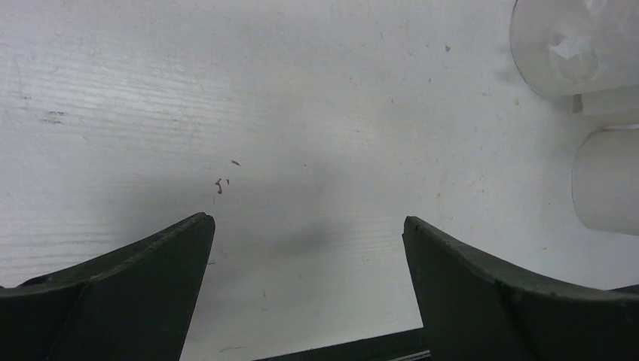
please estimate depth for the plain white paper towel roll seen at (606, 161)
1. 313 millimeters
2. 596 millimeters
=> 1
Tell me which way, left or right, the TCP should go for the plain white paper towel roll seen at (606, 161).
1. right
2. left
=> 1
